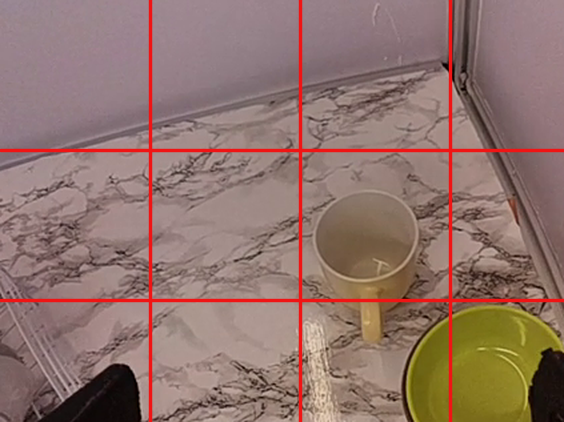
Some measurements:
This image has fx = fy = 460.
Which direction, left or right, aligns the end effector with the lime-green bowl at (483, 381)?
right
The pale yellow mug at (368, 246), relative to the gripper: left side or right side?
right
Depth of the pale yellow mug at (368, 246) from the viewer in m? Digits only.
0.402
